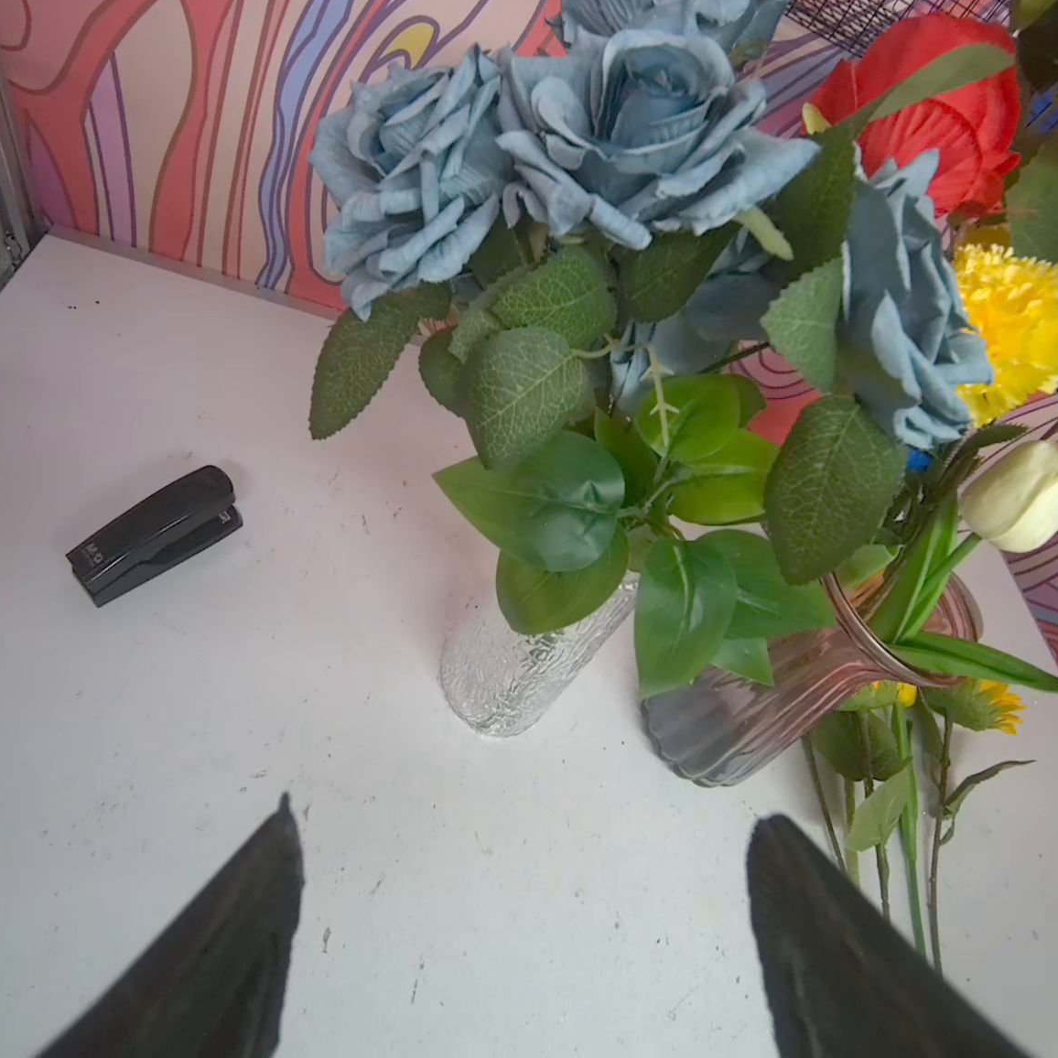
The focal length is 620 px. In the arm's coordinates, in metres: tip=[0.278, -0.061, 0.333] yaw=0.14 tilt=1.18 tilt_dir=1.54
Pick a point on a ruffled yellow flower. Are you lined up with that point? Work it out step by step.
Ruffled yellow flower: at (1027, 296)
Going straight down, the gripper lands at: (297, 977)
Error right in the picture ≈ 0.176 m
Error up in the picture ≈ 0.170 m
Picture right, in the arm's axes = (cos(yaw), sin(yaw)) = (cos(0.14), sin(0.14)) = (0.990, 0.140)
Picture up, in the arm's axes = (-sin(yaw), cos(yaw)) = (-0.140, 0.990)
Move = error right × picture right + error up × picture up = 0.176 × (0.990, 0.140) + 0.170 × (-0.140, 0.990) = (0.150, 0.193) m
Goal = tip + move = (0.278, -0.061) + (0.150, 0.193) = (0.428, 0.132) m
Length of the move = √(0.150² + 0.193²) = 0.244 m
Lined up (within 0.02 m)? 0.244 ≥ 0.02, so no
